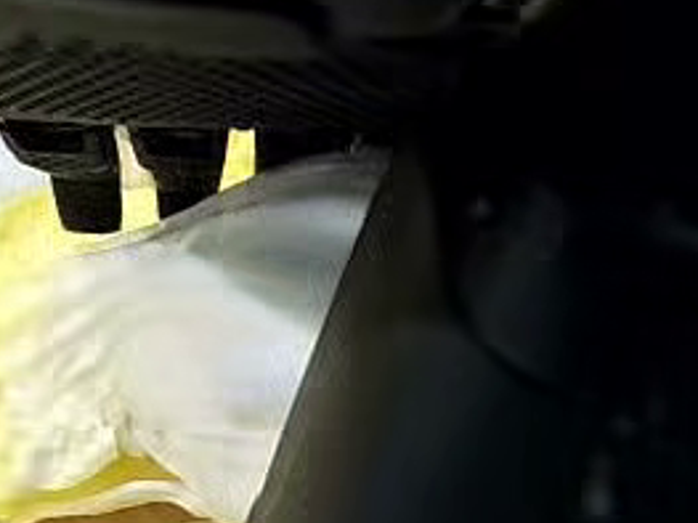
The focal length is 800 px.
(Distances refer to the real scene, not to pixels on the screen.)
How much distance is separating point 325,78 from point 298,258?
33 millimetres

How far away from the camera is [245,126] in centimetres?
8.8

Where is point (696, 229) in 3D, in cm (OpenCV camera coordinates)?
(2.2, -0.2, 5.6)

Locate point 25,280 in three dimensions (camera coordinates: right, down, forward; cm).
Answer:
(-6.0, 0.4, 14.6)

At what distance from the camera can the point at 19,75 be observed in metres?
0.076

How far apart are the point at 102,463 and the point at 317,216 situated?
59 mm

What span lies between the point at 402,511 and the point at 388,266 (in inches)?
0.82

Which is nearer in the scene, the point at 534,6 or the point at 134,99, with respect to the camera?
the point at 534,6

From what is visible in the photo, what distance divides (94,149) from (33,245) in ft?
0.156

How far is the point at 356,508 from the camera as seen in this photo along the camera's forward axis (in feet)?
0.231

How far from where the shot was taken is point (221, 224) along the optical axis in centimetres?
11.0

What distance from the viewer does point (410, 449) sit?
67mm

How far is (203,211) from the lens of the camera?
114mm

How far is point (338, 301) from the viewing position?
78 millimetres

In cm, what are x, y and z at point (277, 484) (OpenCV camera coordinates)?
(-0.7, 2.3, 8.1)

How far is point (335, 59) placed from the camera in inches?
2.64

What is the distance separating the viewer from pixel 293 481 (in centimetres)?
7.8
